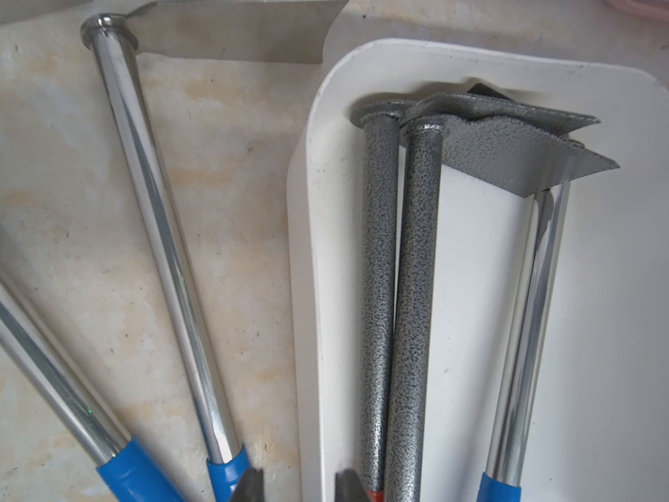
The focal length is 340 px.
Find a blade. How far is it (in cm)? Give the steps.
Pixel: (216, 29)
Edges: (134, 34), (328, 29)
Apparent size = √((328 - 134)² + (34 - 29)²) = 194 px
Physical size ≈ 11.0 cm
Distance = focal length · physical size / apparent size = 340 · 11.0 / 194 = 19.3 cm
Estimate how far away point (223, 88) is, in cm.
21.8
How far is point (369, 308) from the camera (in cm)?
21.8
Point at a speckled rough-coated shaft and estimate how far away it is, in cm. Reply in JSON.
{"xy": [421, 132], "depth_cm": 21.1}
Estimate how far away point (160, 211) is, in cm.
18.9
